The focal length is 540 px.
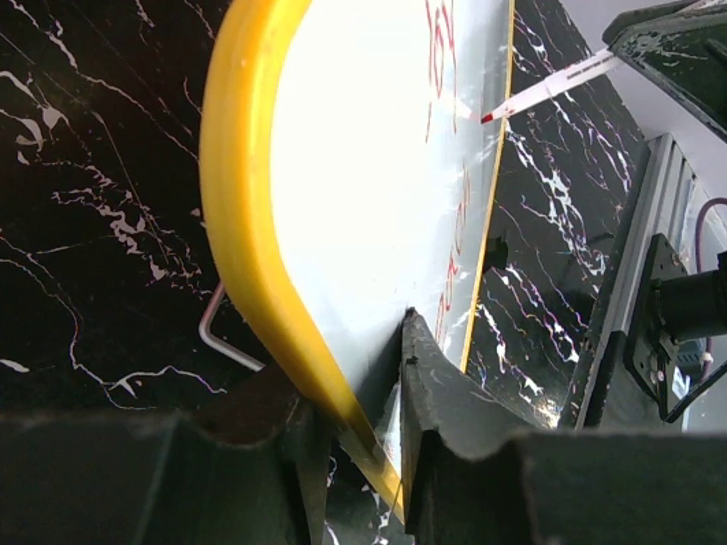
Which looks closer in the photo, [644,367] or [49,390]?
[49,390]

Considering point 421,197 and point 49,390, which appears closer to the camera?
point 421,197

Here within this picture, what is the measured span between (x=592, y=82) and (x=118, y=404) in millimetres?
601

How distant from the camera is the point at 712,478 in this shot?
0.033 metres

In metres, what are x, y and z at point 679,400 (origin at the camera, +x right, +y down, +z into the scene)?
(0.311, 0.126, 0.520)

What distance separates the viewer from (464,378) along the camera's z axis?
0.108m

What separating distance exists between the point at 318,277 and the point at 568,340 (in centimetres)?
39.9

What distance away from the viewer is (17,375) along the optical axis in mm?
203

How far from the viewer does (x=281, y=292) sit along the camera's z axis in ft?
0.242

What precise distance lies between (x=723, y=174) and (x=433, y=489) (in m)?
0.850

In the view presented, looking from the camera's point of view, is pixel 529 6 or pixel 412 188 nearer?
pixel 412 188

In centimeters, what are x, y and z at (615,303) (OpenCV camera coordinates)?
(24.3, 2.9, 51.0)

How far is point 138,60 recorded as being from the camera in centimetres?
26.5

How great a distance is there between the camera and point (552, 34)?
1.882 ft

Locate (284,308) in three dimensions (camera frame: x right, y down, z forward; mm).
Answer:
(-11, 5, 75)

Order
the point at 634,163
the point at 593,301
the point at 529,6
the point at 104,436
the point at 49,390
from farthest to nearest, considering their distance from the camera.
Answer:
1. the point at 634,163
2. the point at 529,6
3. the point at 593,301
4. the point at 49,390
5. the point at 104,436

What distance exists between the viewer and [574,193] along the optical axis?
51.1 centimetres

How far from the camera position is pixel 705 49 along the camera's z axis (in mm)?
219

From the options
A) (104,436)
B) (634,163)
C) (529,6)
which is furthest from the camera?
(634,163)

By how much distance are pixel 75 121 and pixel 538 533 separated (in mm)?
261

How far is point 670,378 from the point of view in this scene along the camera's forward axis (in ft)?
1.688

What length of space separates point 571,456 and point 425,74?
13.1 centimetres

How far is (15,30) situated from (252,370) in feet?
0.610
